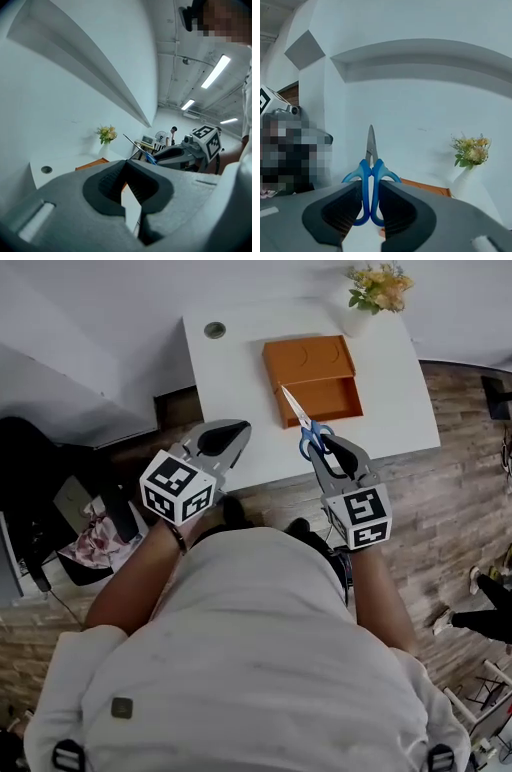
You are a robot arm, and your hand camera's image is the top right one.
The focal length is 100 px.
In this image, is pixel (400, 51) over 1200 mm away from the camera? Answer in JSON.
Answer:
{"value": false}
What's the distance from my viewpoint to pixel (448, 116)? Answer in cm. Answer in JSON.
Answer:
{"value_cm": 51.8}
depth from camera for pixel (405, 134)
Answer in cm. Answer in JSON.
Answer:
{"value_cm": 61.5}
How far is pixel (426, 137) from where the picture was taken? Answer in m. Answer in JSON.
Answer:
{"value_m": 0.575}
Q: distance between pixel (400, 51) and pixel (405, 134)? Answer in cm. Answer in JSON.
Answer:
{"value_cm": 49.6}
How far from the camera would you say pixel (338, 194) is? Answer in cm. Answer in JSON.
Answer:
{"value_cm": 6.4}
